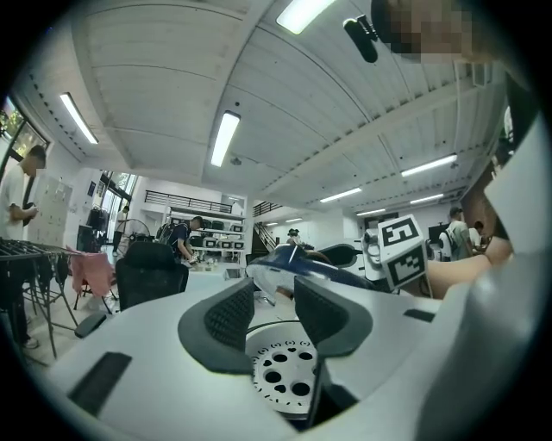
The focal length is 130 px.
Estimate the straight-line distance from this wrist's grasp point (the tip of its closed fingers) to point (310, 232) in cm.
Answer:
542.7

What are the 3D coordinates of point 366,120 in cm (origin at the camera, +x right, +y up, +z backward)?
(133.0, 138.5, -138.9)

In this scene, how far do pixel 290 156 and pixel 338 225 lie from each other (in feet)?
11.20

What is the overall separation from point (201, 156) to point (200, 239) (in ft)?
5.85

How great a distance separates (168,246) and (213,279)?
1352mm

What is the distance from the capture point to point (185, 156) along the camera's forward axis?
2189 mm

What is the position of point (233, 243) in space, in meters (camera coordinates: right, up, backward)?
(-0.998, -0.666, -3.004)

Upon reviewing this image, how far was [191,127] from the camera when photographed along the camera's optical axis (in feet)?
5.08

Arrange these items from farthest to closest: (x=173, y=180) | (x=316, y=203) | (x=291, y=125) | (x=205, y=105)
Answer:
(x=316, y=203)
(x=173, y=180)
(x=291, y=125)
(x=205, y=105)

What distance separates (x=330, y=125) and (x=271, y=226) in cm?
522.6

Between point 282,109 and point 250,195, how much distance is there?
8.743ft

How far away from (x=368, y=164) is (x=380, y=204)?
2.89 metres

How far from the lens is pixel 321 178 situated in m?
3.14

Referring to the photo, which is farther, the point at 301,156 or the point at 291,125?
the point at 301,156

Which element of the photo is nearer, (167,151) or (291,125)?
(291,125)

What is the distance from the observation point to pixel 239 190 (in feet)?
12.09

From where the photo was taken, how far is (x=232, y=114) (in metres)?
1.17

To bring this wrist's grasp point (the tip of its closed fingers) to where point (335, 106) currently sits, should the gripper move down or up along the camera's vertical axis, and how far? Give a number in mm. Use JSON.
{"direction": "up", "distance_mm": 1473}

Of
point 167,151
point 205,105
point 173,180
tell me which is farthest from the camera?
point 173,180

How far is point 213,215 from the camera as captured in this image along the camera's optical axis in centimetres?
302.7

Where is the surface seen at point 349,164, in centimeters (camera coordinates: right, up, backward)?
(159.6, 110.4, -244.7)

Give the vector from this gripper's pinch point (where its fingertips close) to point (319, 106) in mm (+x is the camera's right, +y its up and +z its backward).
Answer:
(568, 1469, -1226)

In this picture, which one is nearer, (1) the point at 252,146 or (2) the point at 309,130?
(2) the point at 309,130

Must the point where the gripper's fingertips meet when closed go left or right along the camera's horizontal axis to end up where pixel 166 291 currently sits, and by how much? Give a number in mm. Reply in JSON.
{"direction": "left", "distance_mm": 721}

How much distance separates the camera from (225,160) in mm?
2517

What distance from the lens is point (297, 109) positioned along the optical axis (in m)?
1.42

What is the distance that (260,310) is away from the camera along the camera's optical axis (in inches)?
78.47
